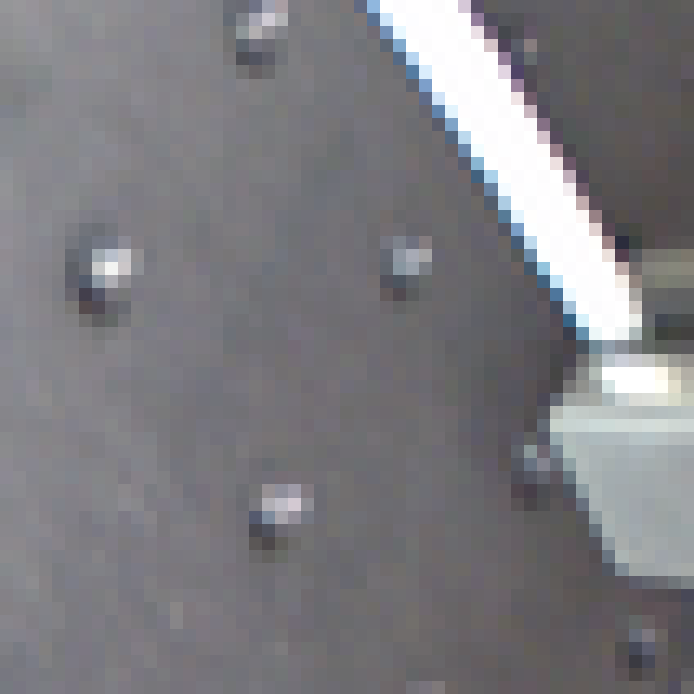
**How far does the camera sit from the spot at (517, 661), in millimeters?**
Maybe 153 millimeters.

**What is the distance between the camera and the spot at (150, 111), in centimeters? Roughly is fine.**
Roughly 13 centimeters.

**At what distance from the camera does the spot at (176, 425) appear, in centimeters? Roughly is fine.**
Looks like 13 centimeters.

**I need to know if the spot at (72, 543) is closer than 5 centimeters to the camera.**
No.

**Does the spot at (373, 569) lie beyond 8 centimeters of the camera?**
Yes.

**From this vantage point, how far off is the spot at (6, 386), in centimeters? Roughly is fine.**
12 centimeters, roughly.

